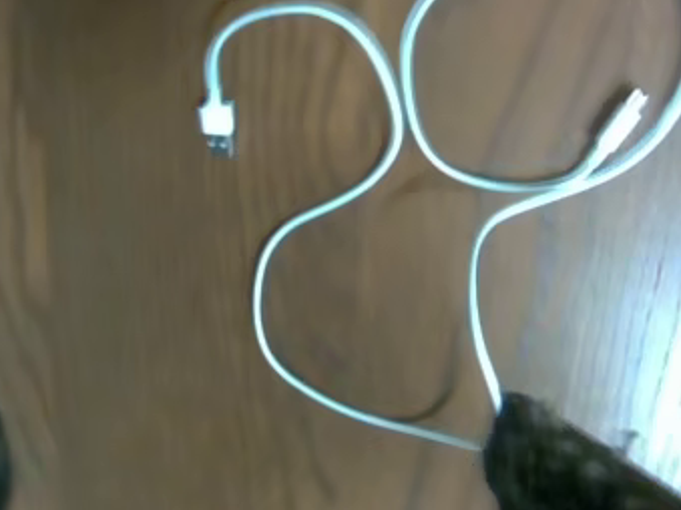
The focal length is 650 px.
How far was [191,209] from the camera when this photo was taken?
328 mm

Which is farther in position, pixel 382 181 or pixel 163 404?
pixel 163 404

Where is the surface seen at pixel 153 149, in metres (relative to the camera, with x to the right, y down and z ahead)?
(-0.096, -0.054, 0.323)

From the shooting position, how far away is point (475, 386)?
0.318m

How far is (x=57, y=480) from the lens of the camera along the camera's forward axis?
402 mm

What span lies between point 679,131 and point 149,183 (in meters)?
0.235

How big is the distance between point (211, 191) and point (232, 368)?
96 mm

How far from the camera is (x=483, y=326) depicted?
12.19 inches

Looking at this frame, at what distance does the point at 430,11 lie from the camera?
0.908 ft

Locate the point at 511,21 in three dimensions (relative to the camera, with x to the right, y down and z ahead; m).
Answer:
(0.067, -0.094, 0.272)

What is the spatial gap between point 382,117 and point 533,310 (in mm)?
107

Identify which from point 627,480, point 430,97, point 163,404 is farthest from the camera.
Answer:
point 163,404

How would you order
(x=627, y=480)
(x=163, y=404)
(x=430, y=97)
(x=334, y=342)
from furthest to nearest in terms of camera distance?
(x=163, y=404) > (x=334, y=342) > (x=430, y=97) > (x=627, y=480)

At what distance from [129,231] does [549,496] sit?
0.294m

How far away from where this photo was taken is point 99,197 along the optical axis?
1.113ft

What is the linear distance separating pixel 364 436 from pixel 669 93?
203 mm

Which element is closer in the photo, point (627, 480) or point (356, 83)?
point (627, 480)

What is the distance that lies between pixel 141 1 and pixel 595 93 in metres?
0.207

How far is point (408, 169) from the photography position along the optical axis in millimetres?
298

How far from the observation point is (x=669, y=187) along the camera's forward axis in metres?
0.277

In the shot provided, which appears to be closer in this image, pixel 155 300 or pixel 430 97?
pixel 430 97

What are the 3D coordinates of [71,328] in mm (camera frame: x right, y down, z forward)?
(-159, 44, 367)

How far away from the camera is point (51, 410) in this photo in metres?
0.388
